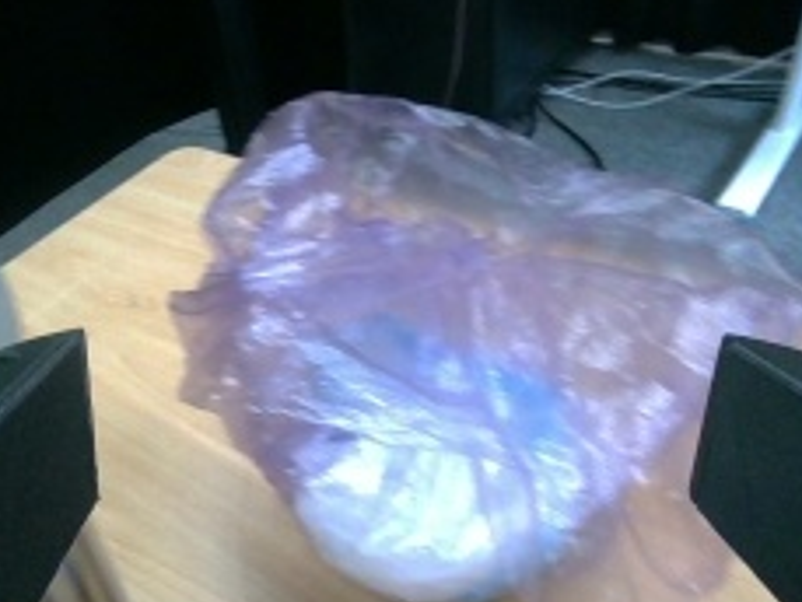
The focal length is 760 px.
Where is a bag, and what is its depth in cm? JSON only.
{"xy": [471, 393], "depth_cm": 31.3}
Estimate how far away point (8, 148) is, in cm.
142.2
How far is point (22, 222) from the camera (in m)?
1.52
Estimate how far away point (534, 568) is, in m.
0.31
